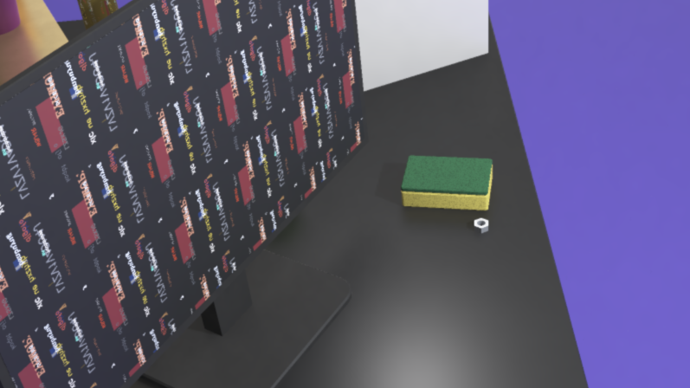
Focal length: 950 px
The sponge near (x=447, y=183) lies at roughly 116.4 cm from the camera.
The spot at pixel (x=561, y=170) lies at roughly 251.6 cm from the camera.
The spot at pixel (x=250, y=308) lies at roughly 105.3 cm from the camera.
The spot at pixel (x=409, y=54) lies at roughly 140.2 cm from the camera.
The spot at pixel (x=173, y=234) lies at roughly 88.5 cm from the camera.
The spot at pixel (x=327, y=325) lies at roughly 102.8 cm from the camera.
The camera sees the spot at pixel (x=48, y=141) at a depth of 72.2 cm.
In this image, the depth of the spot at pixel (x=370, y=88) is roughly 140.7 cm.
